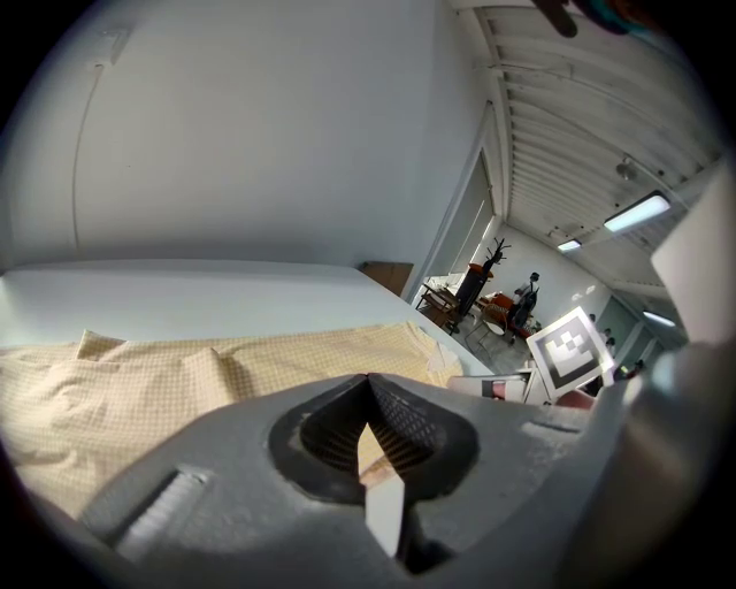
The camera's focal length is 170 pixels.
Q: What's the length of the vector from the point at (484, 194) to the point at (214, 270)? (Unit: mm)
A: 3574
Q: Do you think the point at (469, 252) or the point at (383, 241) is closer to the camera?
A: point at (383, 241)
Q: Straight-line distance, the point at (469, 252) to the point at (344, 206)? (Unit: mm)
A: 3816
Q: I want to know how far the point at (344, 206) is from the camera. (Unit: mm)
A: 647
